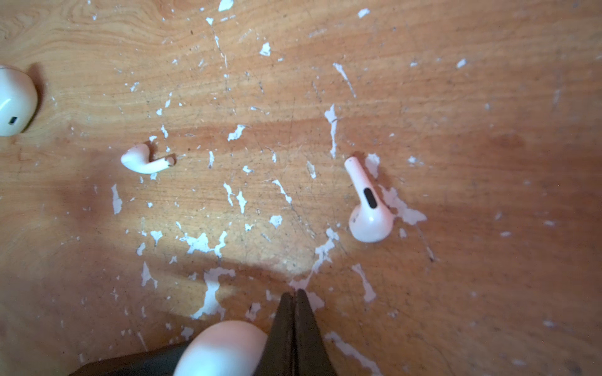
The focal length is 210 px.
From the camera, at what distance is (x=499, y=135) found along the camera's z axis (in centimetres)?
7.8

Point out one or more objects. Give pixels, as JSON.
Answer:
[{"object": "dark port", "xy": [13, 120]}]

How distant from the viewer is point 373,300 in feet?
0.29

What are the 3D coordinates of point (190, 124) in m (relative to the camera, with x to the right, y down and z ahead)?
(-0.063, -0.032, 0.128)

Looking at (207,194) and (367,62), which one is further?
(207,194)

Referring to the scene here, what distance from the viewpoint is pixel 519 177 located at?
0.247 feet

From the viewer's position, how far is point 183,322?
0.12 metres

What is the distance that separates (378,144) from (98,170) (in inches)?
7.50

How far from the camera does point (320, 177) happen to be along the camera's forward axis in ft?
0.33

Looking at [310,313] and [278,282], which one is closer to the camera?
[310,313]

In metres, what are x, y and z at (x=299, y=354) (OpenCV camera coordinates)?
(0.002, 0.047, 0.061)

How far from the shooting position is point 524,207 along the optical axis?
7.4 cm

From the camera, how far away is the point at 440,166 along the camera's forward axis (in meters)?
0.08

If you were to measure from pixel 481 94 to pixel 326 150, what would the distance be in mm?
62

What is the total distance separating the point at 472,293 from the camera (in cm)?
7.7

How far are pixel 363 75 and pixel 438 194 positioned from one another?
5.7 cm

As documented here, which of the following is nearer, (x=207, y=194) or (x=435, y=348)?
(x=435, y=348)

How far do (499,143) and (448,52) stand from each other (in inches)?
1.54
